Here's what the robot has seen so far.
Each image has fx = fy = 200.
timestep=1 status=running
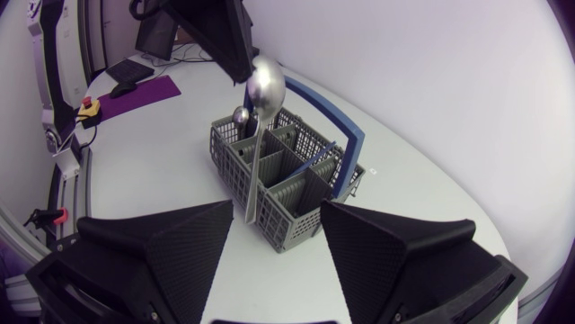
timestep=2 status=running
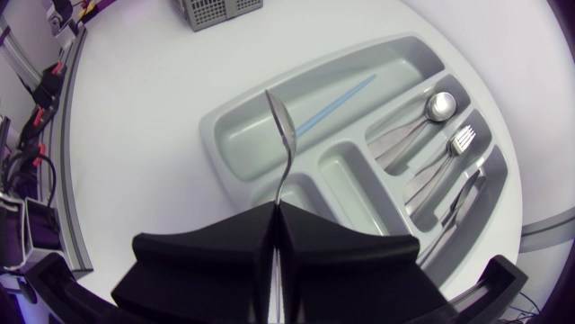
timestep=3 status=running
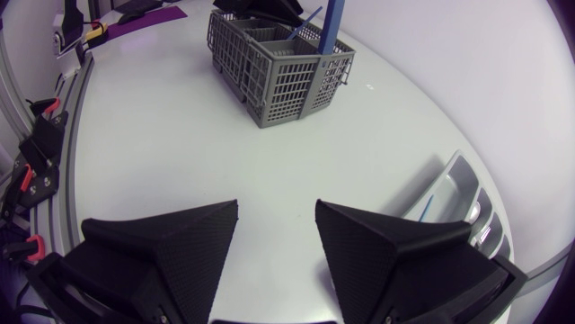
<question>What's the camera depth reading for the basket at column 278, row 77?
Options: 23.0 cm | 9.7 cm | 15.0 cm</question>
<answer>23.0 cm</answer>
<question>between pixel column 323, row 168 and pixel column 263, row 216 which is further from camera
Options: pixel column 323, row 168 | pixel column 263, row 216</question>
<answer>pixel column 323, row 168</answer>
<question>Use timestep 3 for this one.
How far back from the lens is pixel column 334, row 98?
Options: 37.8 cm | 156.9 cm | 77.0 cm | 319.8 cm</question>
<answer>37.8 cm</answer>
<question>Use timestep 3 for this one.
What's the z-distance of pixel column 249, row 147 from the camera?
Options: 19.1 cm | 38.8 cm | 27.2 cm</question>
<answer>27.2 cm</answer>
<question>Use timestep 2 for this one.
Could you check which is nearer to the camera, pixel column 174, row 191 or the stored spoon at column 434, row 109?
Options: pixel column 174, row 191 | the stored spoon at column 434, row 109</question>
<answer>pixel column 174, row 191</answer>
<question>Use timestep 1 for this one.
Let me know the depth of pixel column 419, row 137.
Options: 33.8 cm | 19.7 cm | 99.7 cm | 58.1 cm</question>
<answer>58.1 cm</answer>
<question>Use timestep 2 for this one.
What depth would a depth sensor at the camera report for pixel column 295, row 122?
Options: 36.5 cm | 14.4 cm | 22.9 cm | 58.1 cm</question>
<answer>22.9 cm</answer>
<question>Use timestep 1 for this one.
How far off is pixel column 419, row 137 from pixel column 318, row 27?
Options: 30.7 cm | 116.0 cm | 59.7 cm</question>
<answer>59.7 cm</answer>
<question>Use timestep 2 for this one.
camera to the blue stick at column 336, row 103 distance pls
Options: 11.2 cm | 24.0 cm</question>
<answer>24.0 cm</answer>
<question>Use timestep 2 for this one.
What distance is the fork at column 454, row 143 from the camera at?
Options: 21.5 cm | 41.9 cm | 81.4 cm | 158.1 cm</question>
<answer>21.5 cm</answer>
